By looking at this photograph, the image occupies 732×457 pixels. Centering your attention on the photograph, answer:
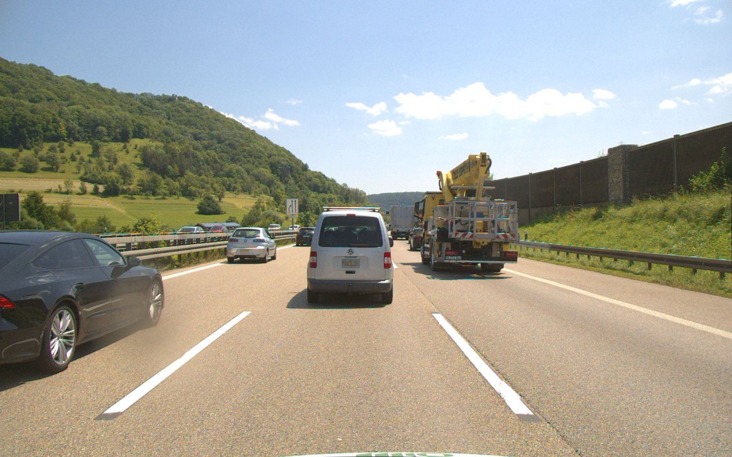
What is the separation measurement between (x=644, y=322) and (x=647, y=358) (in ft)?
10.2

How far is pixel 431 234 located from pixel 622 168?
18.4 meters

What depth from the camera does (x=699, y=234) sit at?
23297 millimetres

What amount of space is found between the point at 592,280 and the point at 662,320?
8.00 metres

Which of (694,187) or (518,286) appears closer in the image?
(518,286)

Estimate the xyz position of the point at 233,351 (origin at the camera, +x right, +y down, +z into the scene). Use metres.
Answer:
(-1.67, 1.45, 7.39)

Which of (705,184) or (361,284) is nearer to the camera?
(361,284)

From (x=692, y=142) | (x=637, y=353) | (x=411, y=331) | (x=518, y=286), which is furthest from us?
(x=692, y=142)

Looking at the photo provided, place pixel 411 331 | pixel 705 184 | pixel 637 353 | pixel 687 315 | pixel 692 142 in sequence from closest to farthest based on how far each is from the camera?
pixel 637 353 → pixel 411 331 → pixel 687 315 → pixel 705 184 → pixel 692 142

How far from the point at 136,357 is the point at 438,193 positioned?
798 inches

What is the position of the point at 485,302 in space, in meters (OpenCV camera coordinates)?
(2.32, 1.51, 12.57)

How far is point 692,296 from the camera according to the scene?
13.8 meters

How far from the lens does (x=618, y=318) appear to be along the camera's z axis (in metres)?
10.3

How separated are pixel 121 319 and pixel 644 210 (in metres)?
27.3

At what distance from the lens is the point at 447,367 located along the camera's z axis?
22.1 ft

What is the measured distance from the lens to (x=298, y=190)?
213ft

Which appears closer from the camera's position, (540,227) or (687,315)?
(687,315)

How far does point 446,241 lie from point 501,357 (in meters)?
13.6

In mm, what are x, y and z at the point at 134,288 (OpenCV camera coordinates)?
(-3190, 816, 8258)

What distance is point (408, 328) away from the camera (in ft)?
30.1

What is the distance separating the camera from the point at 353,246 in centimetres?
1170

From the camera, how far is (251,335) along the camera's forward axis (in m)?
8.65

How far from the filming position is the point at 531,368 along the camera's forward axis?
6623mm
